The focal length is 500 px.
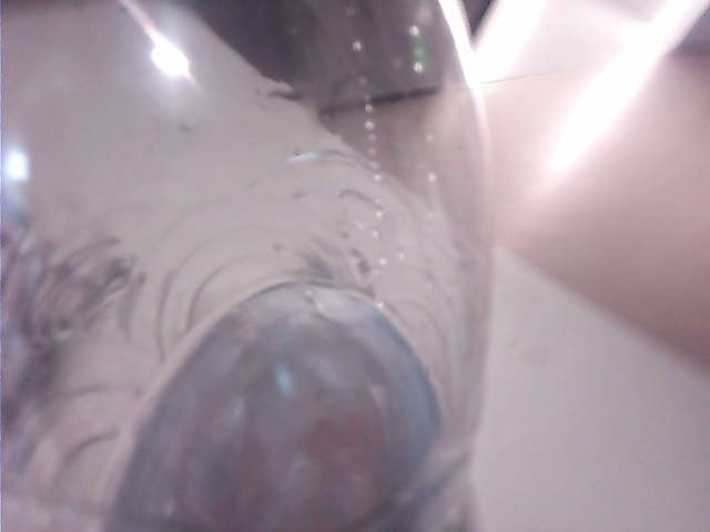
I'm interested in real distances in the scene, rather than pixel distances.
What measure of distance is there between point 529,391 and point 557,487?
5.5 cm

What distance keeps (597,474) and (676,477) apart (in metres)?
0.06

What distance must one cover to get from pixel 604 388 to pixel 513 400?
72 millimetres

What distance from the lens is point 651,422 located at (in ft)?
1.02

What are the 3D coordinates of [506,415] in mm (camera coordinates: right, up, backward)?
(81, -84, -283)

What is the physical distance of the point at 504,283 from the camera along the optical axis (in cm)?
35.8

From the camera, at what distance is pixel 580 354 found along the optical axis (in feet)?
1.10

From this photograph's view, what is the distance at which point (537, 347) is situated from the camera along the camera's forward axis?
326 millimetres

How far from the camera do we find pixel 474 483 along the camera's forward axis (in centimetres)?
24.8

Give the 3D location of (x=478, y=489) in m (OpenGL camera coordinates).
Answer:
(0.057, -0.110, -0.247)

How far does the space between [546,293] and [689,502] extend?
149 millimetres

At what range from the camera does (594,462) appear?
10.97 inches

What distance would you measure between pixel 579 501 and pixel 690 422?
0.387ft

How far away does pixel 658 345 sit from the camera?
1.200 ft

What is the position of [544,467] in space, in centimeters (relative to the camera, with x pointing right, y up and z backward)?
(9.6, -10.7, -26.7)

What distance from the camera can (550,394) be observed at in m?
0.30

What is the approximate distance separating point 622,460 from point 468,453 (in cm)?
9.9

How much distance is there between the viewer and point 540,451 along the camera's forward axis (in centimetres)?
27.3
